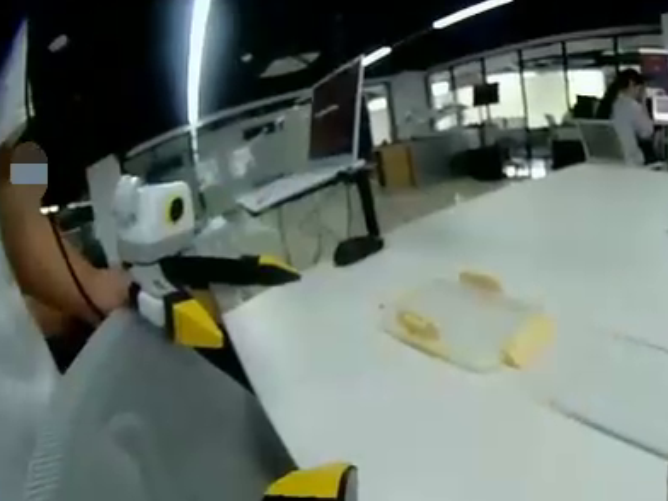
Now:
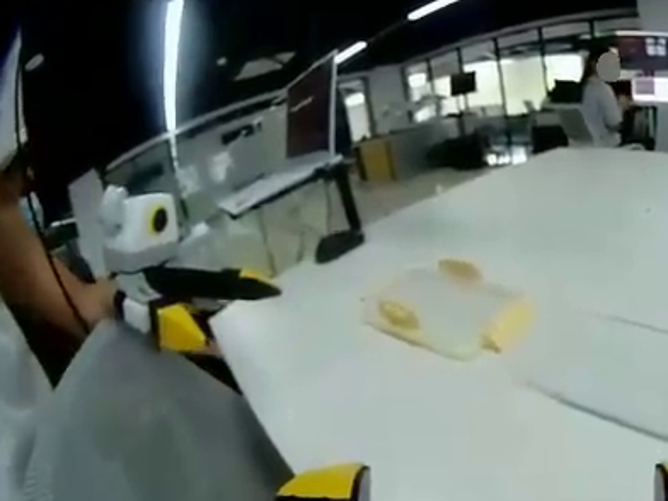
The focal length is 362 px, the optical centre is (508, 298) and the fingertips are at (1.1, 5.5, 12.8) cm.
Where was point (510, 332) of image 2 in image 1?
[528, 348]
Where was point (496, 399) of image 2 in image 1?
[513, 414]
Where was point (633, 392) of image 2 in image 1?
[650, 414]
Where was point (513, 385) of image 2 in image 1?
[531, 402]
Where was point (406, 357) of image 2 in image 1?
[423, 367]
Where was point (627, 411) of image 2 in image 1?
[645, 433]
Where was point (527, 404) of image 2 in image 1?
[544, 422]
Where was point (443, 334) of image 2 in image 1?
[462, 347]
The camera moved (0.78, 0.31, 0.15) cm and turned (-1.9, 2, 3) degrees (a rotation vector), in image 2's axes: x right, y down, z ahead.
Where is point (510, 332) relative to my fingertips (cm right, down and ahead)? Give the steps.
Same point in image 1: (528, 348)
Lens distortion: small
With the camera's turn undone = (528, 348) rotated by (1.9, -2, -3) degrees = (518, 335)
Disparity in x = 518 − 510 = 8 px, too small to triangulate
Depth by eye ≈ 33.4 cm
Right of the camera = (x − centre x) × depth / focal length = (510 − 508) × 33.4 / 362 = 0.2 cm
Down from the camera = (y − centre y) × depth / focal length = (332 − 298) × 33.4 / 362 = 3.1 cm
Offset = (right, down, depth) − fingertips = (0.2, 3.1, 33.4) − (1.1, 5.5, 12.8) = (-0.9, -2.4, 20.6) cm
Between the fingers? no
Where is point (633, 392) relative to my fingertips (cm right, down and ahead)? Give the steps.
Same point in image 1: (650, 414)
Lens distortion: too large to triangulate
Depth by eye ≈ 25.2 cm
Right of the camera ≈ 9.3 cm
Down from the camera ≈ 7.1 cm
Offset = (right, down, depth) − fingertips = (9.3, 7.1, 25.2) − (1.1, 5.5, 12.8) = (8.2, 1.6, 12.4) cm
Between the fingers? no
